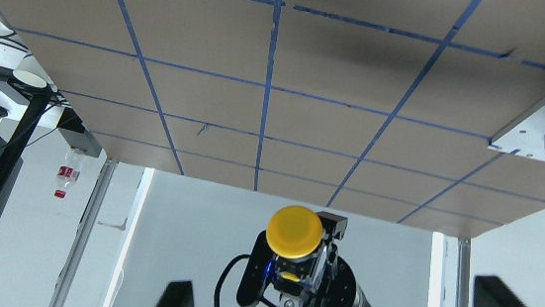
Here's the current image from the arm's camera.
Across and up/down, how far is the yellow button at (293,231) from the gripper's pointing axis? 1.6 centimeters left, 6.4 centimeters down
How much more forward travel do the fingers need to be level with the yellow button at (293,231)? Approximately 25.4 centimeters
